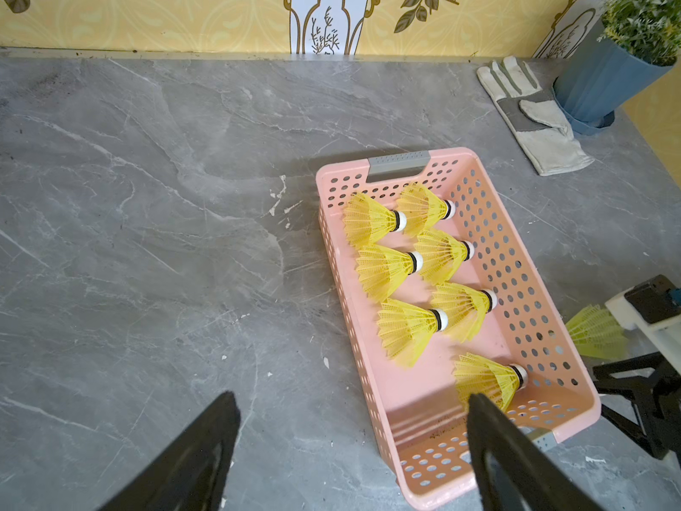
Comparing the spot at pixel x=231, y=113 and the storage box @ x=511, y=274, the more distant object is the spot at pixel x=231, y=113.
From where the picture was taken, the spot at pixel x=354, y=140 is about 43.1 cm away.
The spot at pixel x=201, y=248 and the storage box @ x=511, y=274 sit about 36.4 cm from each other.
The camera sees the spot at pixel x=540, y=263 at a depth of 41.0 cm.
The depth at the spot at pixel x=507, y=27 is 55.1 cm.
The distance between the lens and the spot at pixel x=201, y=248 is 33.6 cm.
Relative to the camera, the spot at pixel x=557, y=38 sits at a depth of 60.3 cm.
In this image, the depth of the spot at pixel x=156, y=116 is roughly 38.7 cm.
